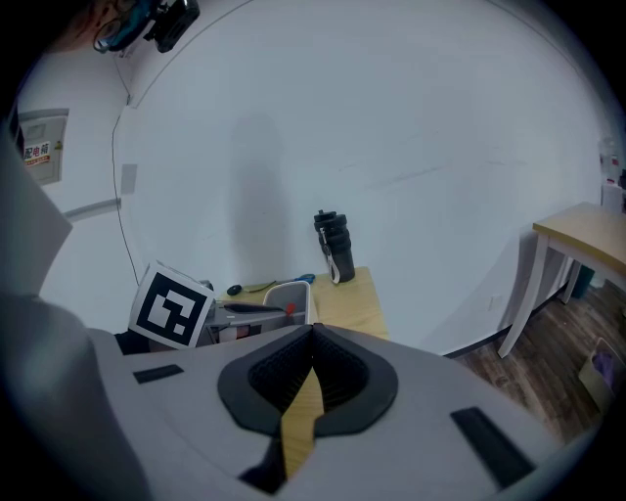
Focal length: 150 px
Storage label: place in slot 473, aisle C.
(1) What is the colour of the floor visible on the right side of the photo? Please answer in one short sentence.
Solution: The floor is brown.
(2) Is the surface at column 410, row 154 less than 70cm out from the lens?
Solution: yes
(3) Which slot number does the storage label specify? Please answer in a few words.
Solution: Slot 473.
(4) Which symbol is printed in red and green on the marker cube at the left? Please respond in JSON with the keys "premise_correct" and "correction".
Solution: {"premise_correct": false, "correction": "The pattern on the marker cube is black and white, not red and green."}
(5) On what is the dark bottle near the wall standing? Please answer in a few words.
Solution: On the yellow wooden surface.
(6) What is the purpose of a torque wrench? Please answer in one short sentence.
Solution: A torque wrench is used to tighten a fastener to a specified torque.
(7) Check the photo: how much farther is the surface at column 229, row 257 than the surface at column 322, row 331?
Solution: Looks like 44.2cm.
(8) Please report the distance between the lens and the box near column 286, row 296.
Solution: Close to 29.9cm.
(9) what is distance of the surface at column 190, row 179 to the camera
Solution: That's 45.1cm.
